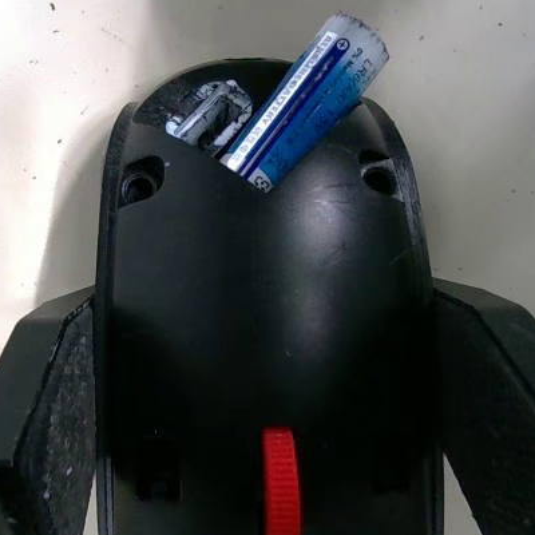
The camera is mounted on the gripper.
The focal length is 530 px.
Measured from the camera, the battery located at (x=304, y=100) is 9 cm away.
